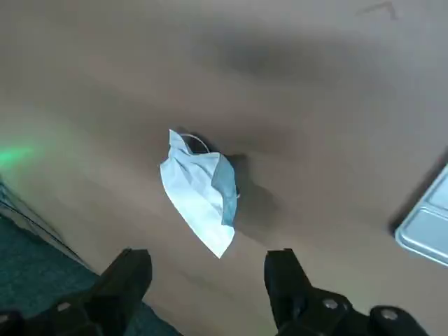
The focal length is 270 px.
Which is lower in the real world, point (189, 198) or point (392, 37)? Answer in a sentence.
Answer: Of point (189, 198) and point (392, 37), point (392, 37) is lower.
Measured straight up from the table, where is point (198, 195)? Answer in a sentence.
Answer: Point (198, 195) is 1.8 centimeters above the table.
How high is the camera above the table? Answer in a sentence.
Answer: The camera is 28.7 centimeters above the table.
